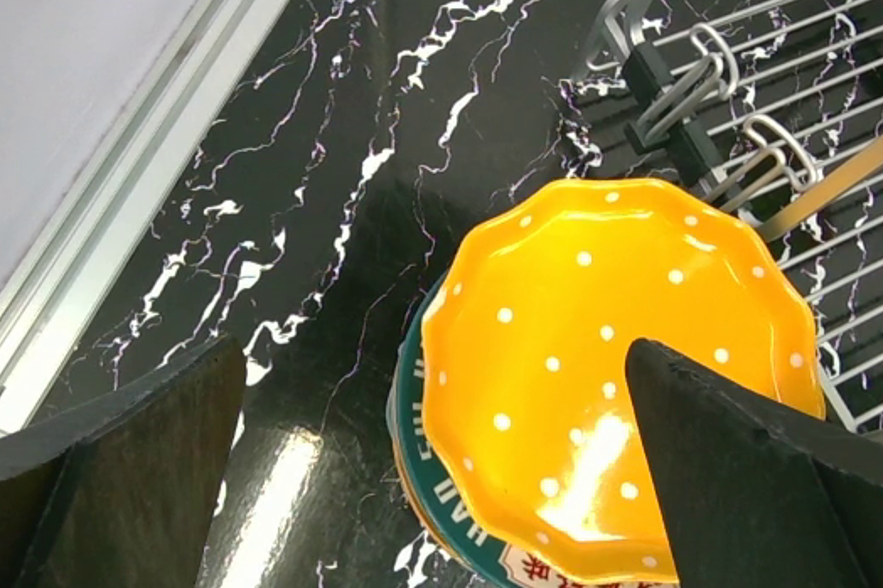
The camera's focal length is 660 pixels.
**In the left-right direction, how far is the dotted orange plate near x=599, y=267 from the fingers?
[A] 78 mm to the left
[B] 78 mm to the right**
B

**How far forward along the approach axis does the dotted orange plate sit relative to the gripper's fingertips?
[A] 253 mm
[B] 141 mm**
B

